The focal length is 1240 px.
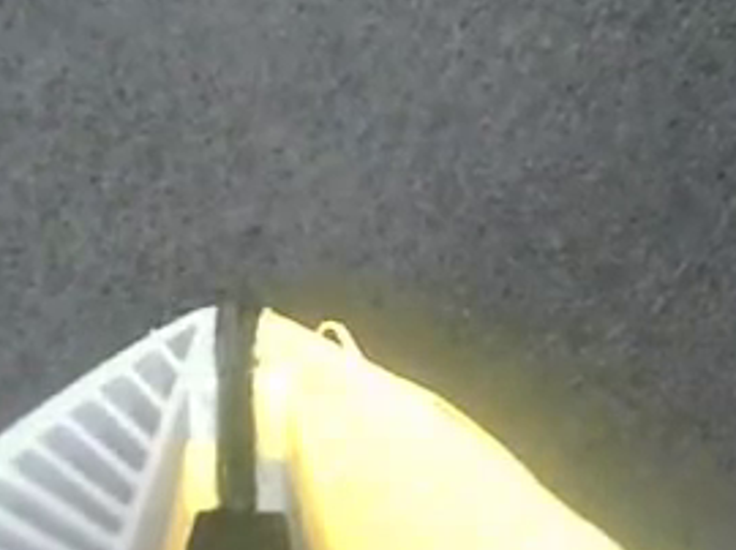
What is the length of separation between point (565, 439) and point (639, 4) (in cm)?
5.5

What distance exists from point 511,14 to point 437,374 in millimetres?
44

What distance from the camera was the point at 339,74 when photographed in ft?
0.465

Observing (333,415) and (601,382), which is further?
(601,382)

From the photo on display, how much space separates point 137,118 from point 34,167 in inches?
0.48

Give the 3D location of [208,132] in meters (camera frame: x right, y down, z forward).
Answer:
(-0.018, -0.016, 0.137)

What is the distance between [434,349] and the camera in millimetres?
150

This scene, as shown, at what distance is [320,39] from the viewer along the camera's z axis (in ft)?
0.460

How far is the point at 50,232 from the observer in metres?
0.131

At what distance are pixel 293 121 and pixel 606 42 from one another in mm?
42

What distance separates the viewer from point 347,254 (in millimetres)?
144

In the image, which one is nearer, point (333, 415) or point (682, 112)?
point (333, 415)

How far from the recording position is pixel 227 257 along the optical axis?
0.458ft

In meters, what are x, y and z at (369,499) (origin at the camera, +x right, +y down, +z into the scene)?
(0.000, 0.018, 0.102)

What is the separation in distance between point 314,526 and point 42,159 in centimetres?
5.1

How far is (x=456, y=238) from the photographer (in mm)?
149

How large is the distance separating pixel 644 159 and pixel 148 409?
74 millimetres

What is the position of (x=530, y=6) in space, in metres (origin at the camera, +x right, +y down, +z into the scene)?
(0.020, -0.033, 0.148)

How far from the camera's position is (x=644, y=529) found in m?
0.162

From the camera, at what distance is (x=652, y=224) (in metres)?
0.157
